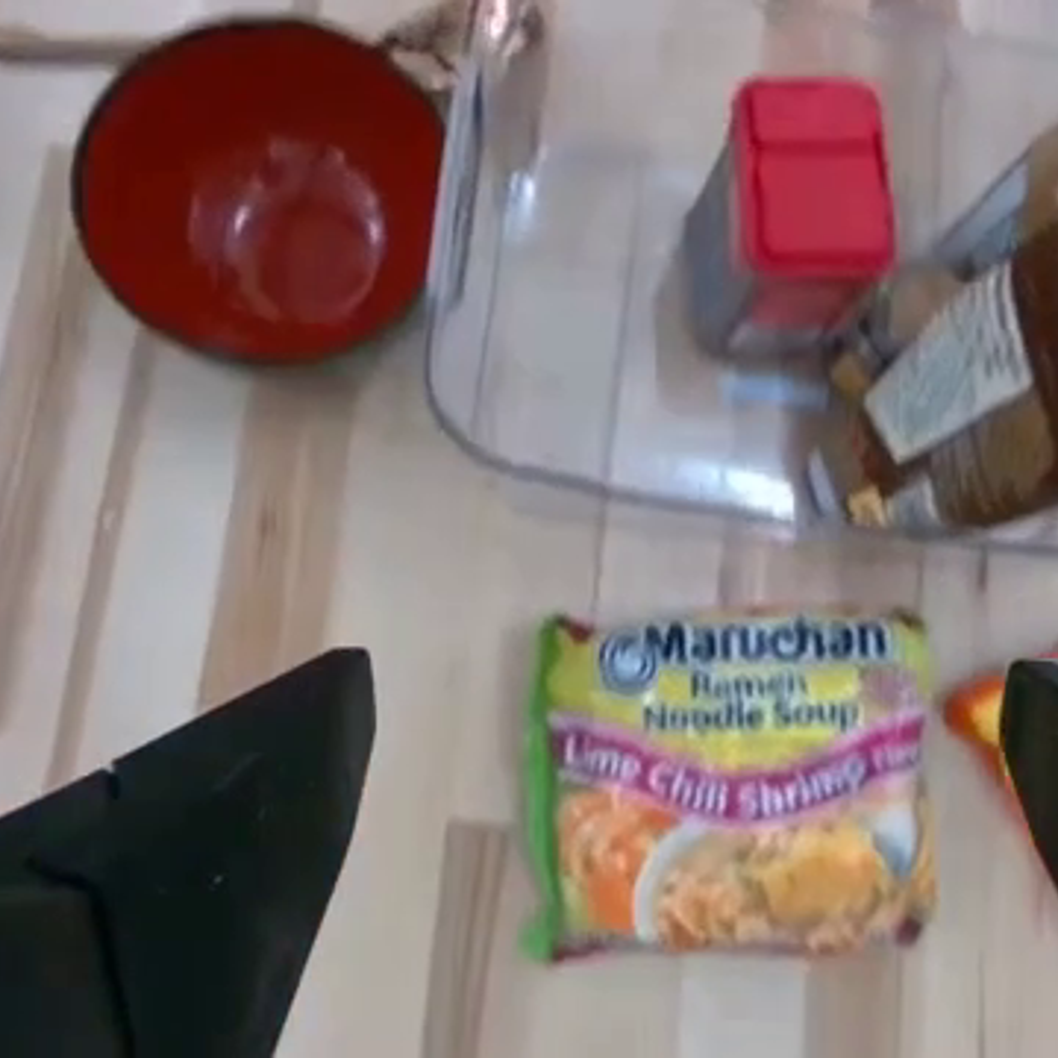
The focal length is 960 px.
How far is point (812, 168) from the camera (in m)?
0.291
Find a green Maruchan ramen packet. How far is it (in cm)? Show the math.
Position in the image: (742, 780)
Edges: (527, 788), (917, 780)
Size in pixels = √((917 − 527)² + (788 − 780)²) = 390 px
Physical size ≈ 12.7 cm
Depth = focal length × physical size ÷ size in pixels = 960 × 12.7 ÷ 390 = 31.3 cm
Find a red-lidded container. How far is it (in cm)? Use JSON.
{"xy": [809, 183], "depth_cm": 29.0}
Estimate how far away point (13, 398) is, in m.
0.336
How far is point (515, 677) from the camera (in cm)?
34.1
